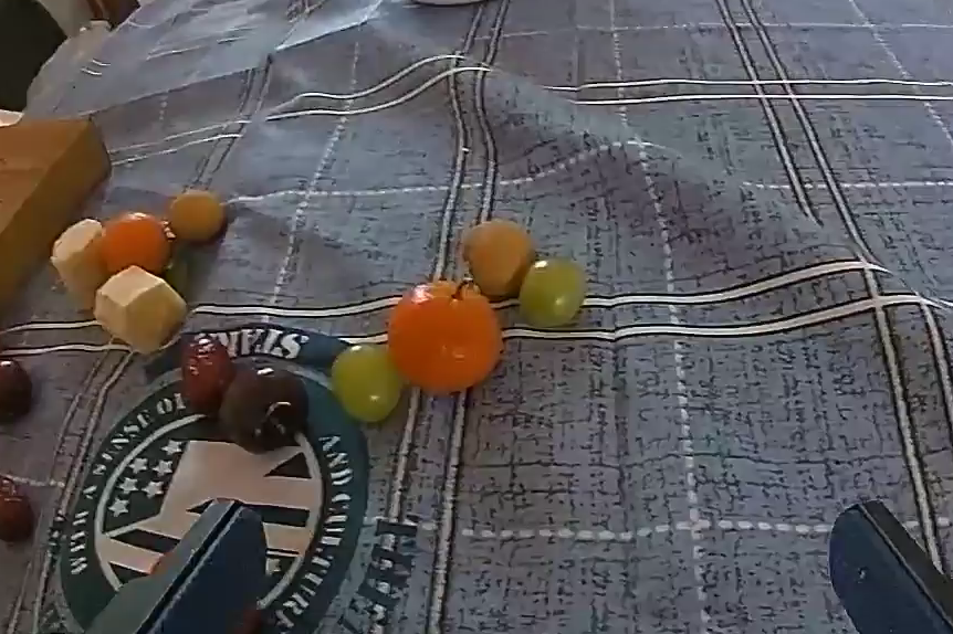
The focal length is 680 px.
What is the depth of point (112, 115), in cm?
41.3
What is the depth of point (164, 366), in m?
0.24
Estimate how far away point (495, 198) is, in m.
0.29
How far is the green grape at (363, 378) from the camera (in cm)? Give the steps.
True span: about 2.6 cm
Opposite edges: (348, 347), (384, 419)
Span in the image = sqrt((384 - 348)^2 + (419 - 347)^2) = 80 px
Distance = focal length * true span / span in the image = 680 * 2.6 / 80 = 22.1 cm
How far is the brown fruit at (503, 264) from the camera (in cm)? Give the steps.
True span: about 2.8 cm
Opposite edges: (487, 220), (514, 294)
Span in the image = sqrt((514 - 487)^2 + (294 - 220)^2) = 79 px
Distance = focal length * true span / span in the image = 680 * 2.8 / 79 = 24.1 cm
